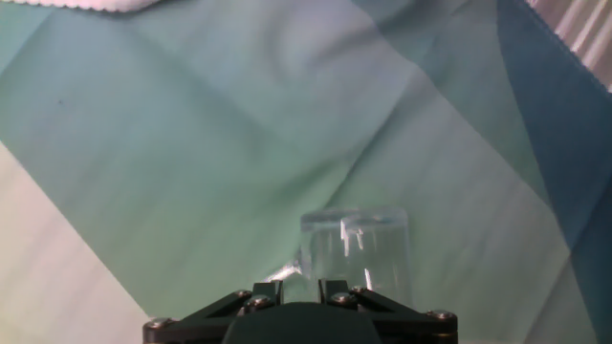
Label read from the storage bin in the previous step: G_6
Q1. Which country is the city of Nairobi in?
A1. Kenya

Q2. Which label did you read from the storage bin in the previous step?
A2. The label on the storage bin was G_6.

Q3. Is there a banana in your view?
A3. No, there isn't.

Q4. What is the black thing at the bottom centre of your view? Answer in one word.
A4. Gripper

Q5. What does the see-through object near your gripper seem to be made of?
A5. It seems to be made of clear plastic or glass.

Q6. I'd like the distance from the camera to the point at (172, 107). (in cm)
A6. Its depth is about 30.3 centimetres.

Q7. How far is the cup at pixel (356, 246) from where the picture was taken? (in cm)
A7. That's 33.4 centimetres.

